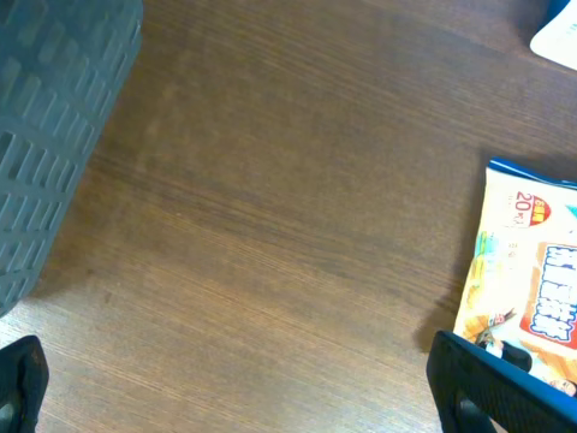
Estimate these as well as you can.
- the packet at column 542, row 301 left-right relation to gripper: Right.
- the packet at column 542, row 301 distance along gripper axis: 21.6 cm.
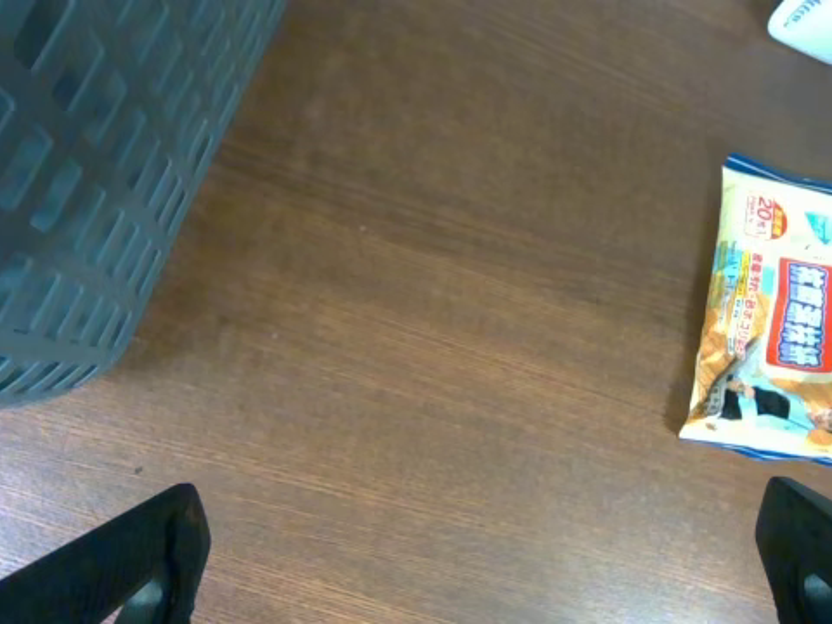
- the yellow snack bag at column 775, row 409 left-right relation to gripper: Right.
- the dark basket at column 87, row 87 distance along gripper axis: 12.9 cm.
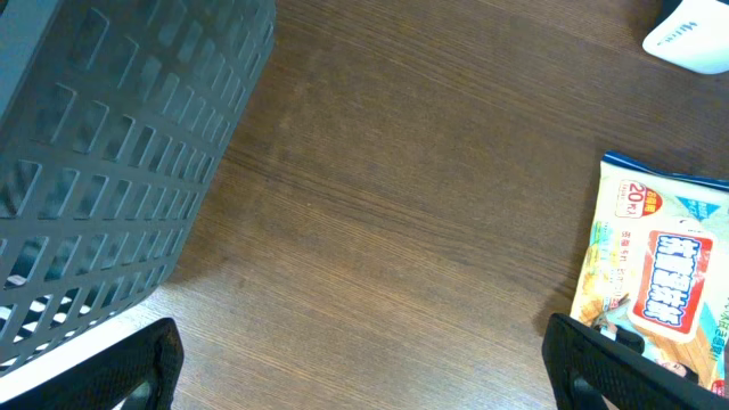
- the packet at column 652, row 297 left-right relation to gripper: Right.
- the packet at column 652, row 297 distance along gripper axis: 20.9 cm.
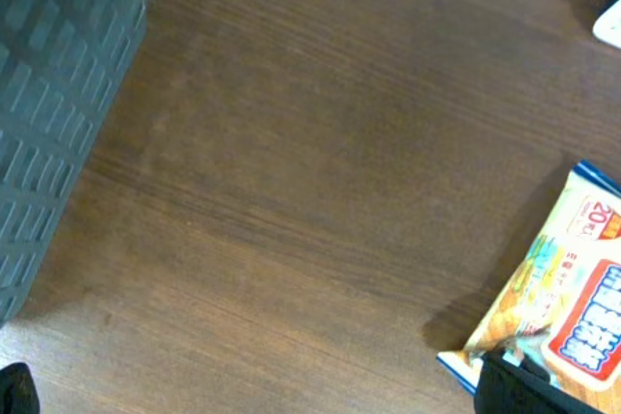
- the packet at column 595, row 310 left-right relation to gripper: Right.
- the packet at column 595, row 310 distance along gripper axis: 22.3 cm.
